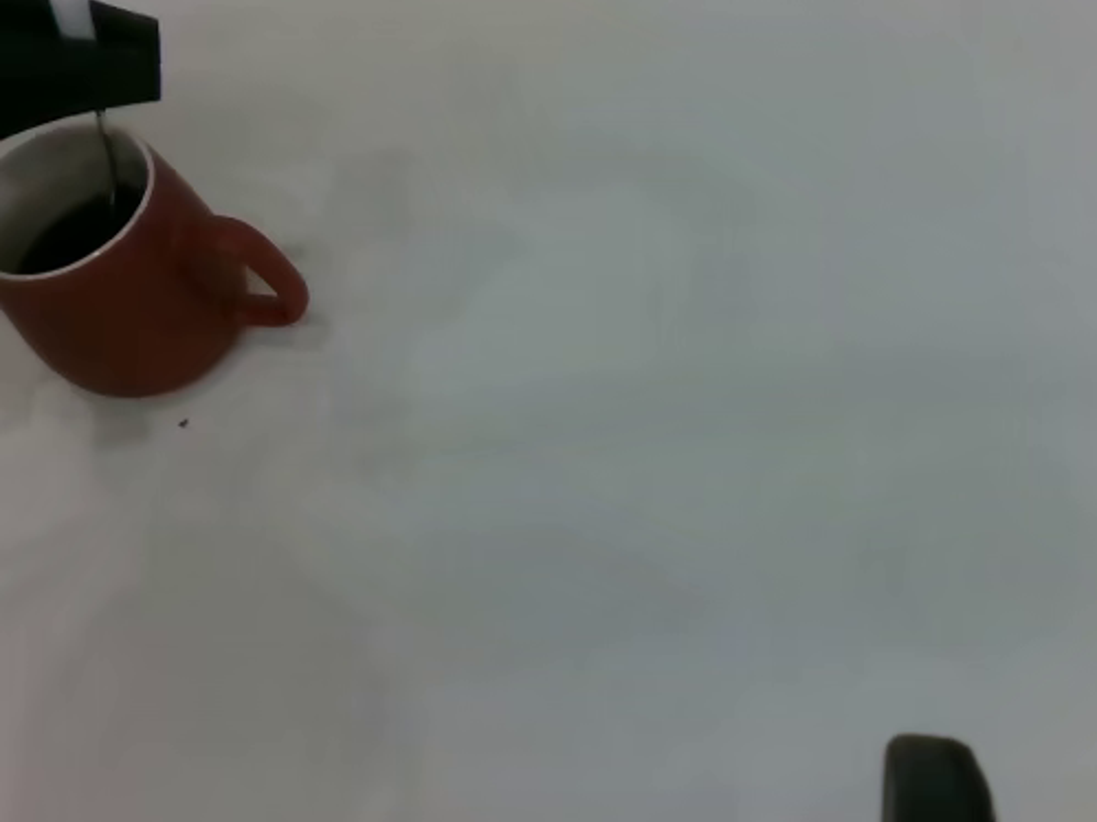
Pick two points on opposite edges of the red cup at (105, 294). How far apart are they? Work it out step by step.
Real span ≈ 9.6 cm
Edges: (51, 364), (189, 187)
Apparent span = √((189 - 51)² + (364 - 187)²) = 224 px
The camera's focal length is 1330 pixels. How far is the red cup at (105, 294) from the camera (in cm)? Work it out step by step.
Depth = focal length · real span / apparent span = 1330 · 9.6 / 224 = 57.0 cm
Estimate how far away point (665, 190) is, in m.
0.63
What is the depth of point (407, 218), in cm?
63.3
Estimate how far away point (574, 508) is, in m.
0.55
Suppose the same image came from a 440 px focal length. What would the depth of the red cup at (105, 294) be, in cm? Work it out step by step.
Depth = focal length · real span / apparent span = 440 · 9.6 / 224 = 18.9 cm
